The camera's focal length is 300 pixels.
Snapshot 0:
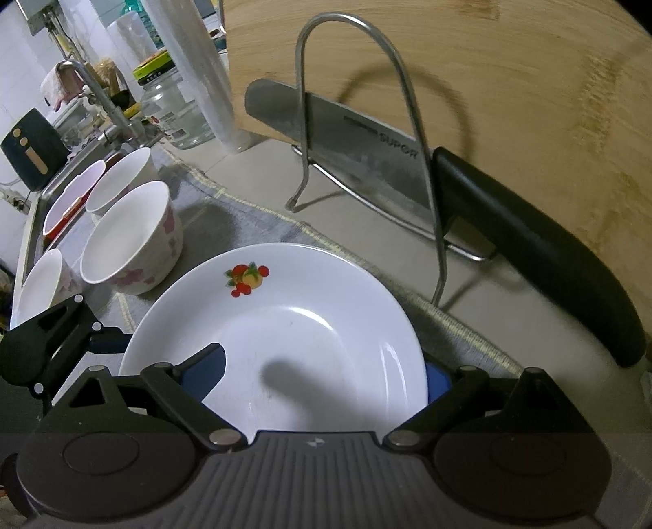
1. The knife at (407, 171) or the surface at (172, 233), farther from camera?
the surface at (172, 233)
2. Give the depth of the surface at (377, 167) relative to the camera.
14.9 cm
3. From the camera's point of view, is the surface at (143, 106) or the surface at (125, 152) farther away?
the surface at (125, 152)
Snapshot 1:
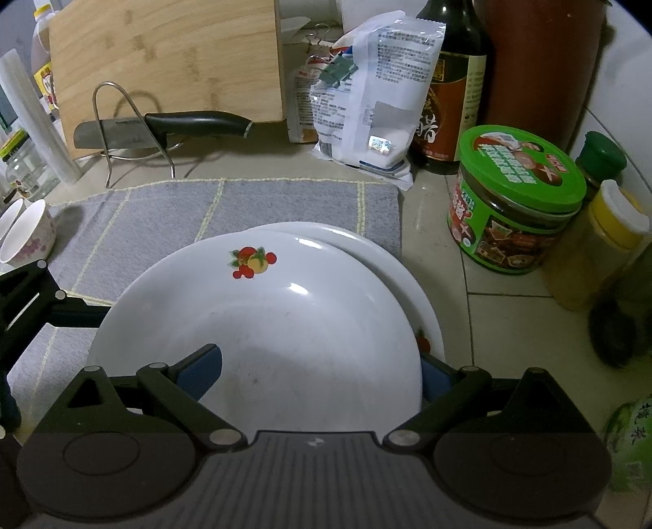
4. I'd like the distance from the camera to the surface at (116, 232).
29.2 cm
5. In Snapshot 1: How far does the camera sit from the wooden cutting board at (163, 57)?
23.1 cm
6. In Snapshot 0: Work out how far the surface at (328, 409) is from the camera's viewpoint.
13.4 cm
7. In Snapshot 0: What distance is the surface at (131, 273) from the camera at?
20.0 cm
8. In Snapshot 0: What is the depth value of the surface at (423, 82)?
11.1 cm
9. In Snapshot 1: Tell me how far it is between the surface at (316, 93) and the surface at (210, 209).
15.2 cm
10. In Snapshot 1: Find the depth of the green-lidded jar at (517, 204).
14.9 cm
